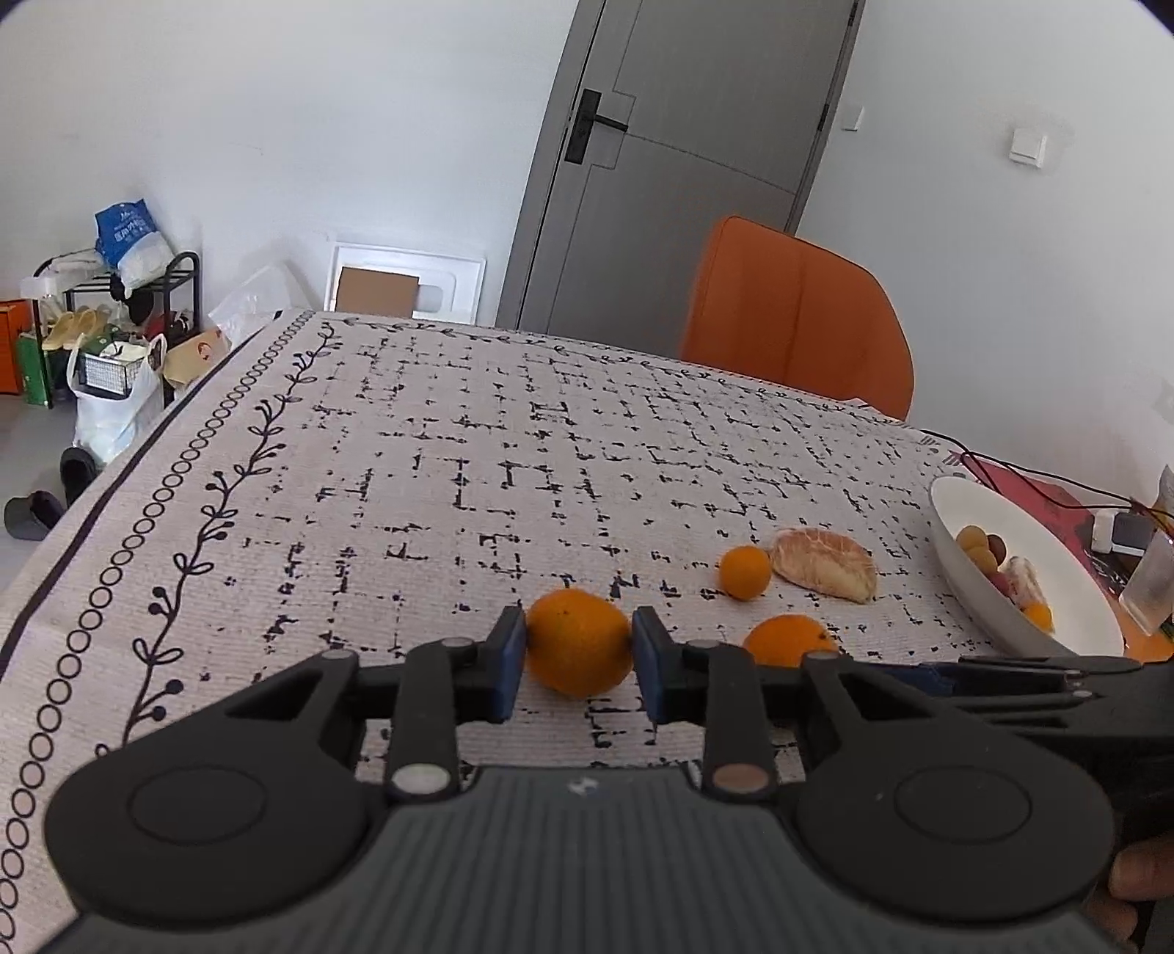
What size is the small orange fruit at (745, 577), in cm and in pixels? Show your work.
Real span ≈ 2.4 cm
Edge pixels: (745, 546), (745, 599)
Apparent span = 599 − 546 = 53 px
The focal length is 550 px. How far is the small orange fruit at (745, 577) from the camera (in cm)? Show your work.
Distance = focal length × real span / apparent span = 550 × 2.4 / 53 = 24.9 cm
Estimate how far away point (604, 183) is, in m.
1.430
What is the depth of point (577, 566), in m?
0.228
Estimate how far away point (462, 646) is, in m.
0.105
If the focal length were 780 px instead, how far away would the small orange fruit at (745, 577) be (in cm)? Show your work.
Distance = focal length × real span / apparent span = 780 × 2.4 / 53 = 35.3 cm
